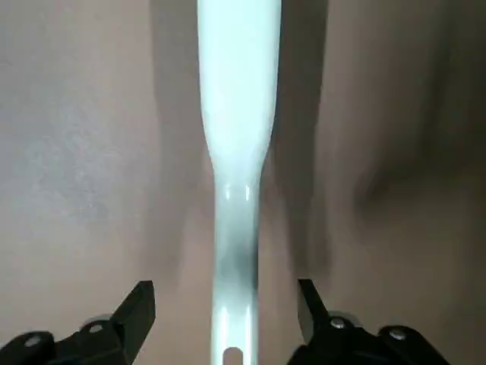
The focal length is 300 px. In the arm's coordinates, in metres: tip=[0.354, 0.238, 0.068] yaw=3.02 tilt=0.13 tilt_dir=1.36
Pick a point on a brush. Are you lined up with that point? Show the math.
Brush: pixel (238, 190)
Going straight down, the gripper lands at: (227, 286)
Gap right in the picture ≈ 0.006 m
Gap up in the picture ≈ 0.051 m
Picture right, in the arm's axes = (cos(yaw), sin(yaw)) = (cos(3.02), sin(3.02)) = (-0.993, 0.121)
Picture up, in the arm's axes = (-sin(yaw), cos(yaw)) = (-0.121, -0.993)
Move = gap right × picture right + gap up × picture up = 0.006 × (-0.993, 0.121) + 0.051 × (-0.121, -0.993) = (-0.012, -0.050) m
New position = tip + move = (0.354, 0.238) + (-0.012, -0.050) = (0.342, 0.188) m
Length of the move = √((-0.012)² + (-0.050)²) = 0.051 m
Lined up (within 0.02 m)? 0.051 ≥ 0.02, so no
